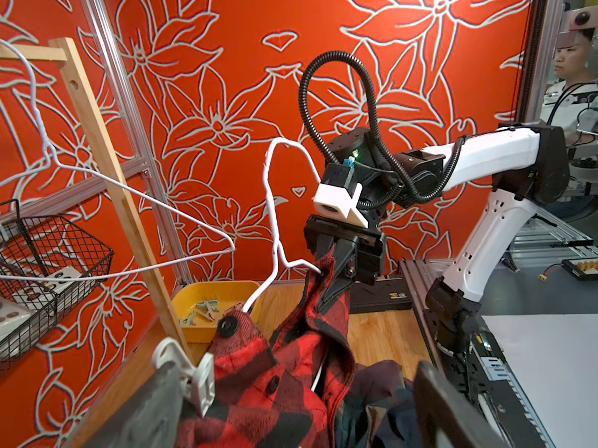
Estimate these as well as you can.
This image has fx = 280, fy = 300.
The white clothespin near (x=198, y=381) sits 2.7 inches from the gripper's fingertips.
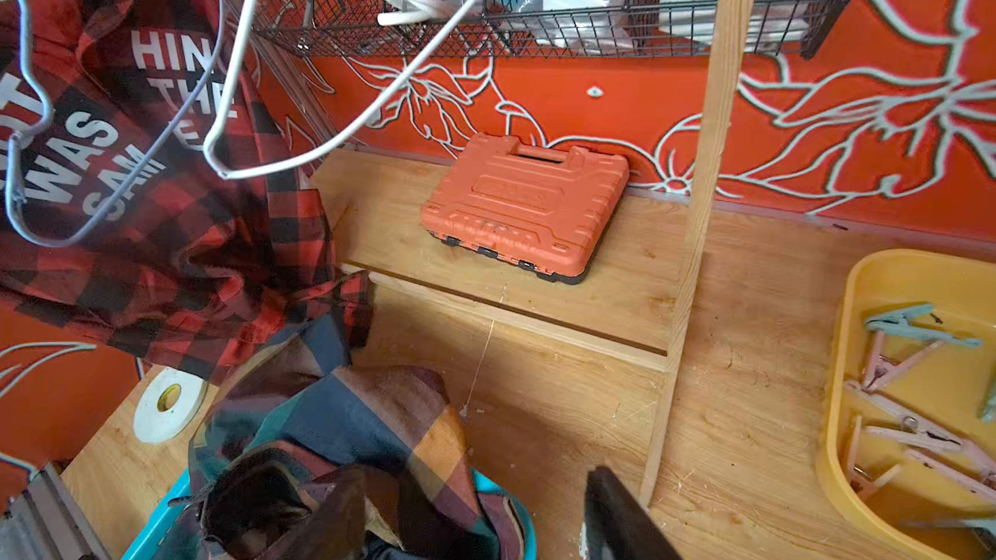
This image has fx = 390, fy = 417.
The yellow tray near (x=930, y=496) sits 17.4 inches from the gripper's fingertips.
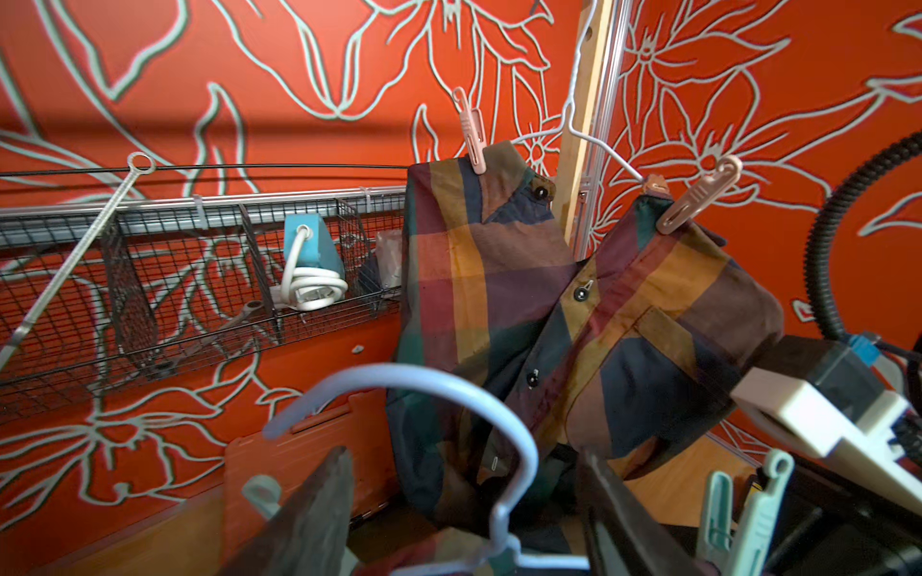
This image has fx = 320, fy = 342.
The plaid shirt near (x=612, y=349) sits 8.2 inches from the gripper's fingertips.
